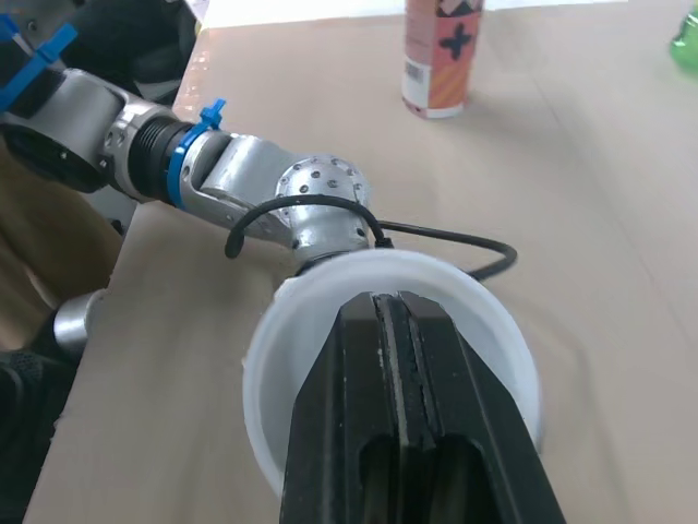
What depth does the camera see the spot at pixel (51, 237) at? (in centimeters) 79.3 centimeters
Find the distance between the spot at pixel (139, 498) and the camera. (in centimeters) 23.0 centimeters
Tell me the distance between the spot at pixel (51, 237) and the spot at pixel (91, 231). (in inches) 2.6 inches
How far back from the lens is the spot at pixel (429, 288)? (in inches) 3.7 inches
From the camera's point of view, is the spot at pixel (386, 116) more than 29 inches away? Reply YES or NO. NO
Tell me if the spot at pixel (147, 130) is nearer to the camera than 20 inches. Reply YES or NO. YES
